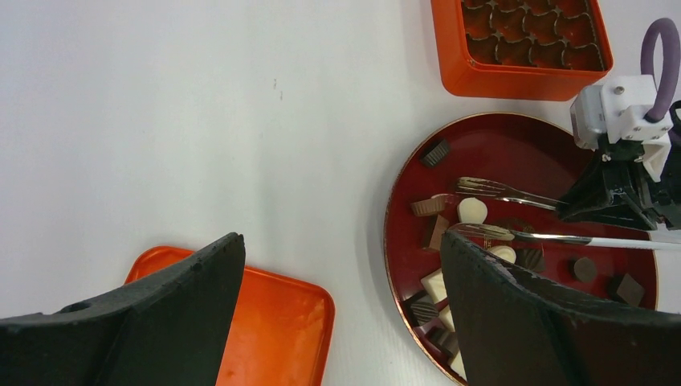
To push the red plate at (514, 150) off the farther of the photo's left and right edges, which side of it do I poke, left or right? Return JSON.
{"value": "right"}
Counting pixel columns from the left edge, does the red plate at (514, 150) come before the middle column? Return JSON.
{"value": "no"}
